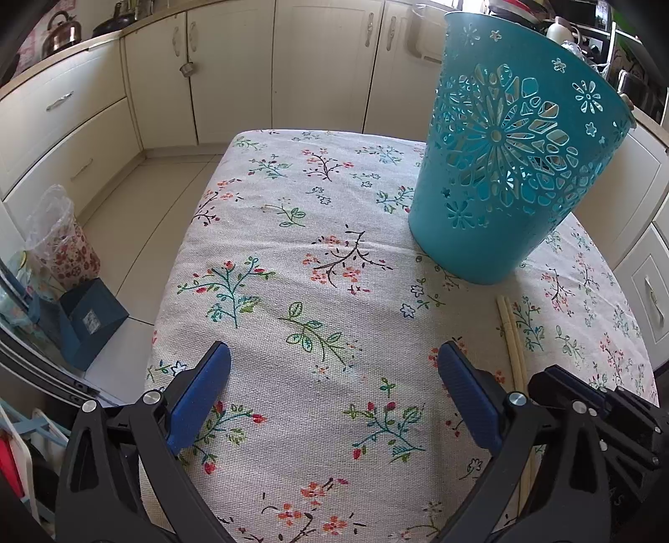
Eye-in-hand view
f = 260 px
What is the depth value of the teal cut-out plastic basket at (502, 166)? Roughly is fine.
Its depth is about 10 centimeters.

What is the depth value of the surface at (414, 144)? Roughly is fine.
Its depth is about 29 centimeters.

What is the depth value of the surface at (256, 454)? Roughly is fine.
Its depth is about 9 centimeters.

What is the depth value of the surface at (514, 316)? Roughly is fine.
Its depth is about 15 centimeters.

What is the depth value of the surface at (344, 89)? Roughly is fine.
Its depth is about 77 centimeters.

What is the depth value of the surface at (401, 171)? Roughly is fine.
Its depth is about 24 centimeters.

